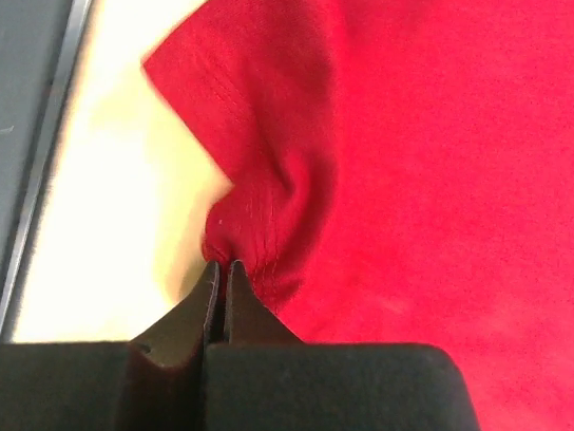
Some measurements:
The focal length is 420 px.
To line up with the cloth at (383, 106), the gripper must shift right.
For the fingertips to be even with the cloth at (383, 106), the arm must advance 5.4 cm.
